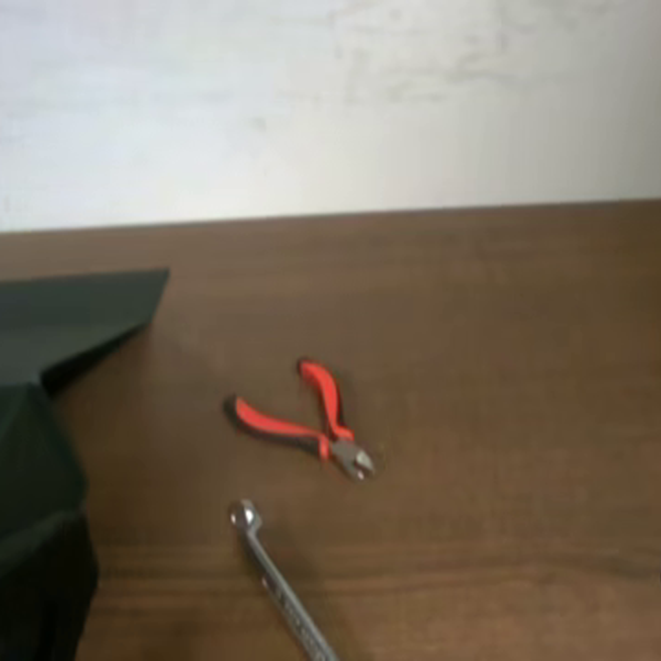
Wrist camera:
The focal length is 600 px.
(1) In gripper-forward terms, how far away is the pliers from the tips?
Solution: 8.7 inches
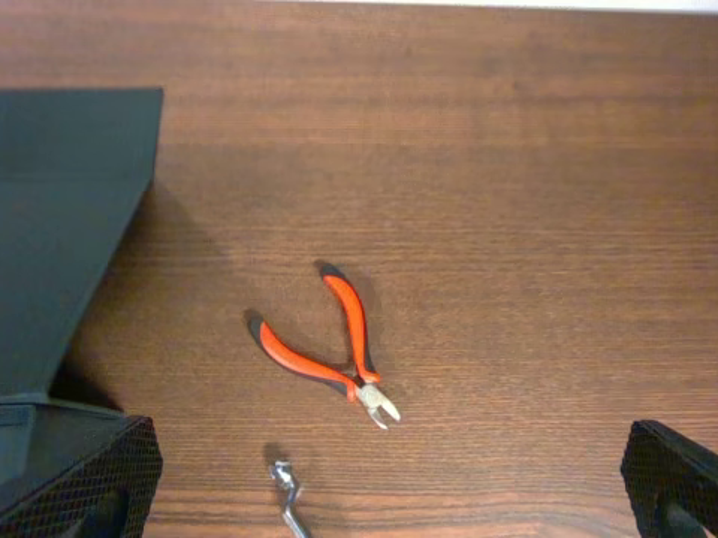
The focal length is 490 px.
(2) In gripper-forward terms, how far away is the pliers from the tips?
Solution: 6.7 inches
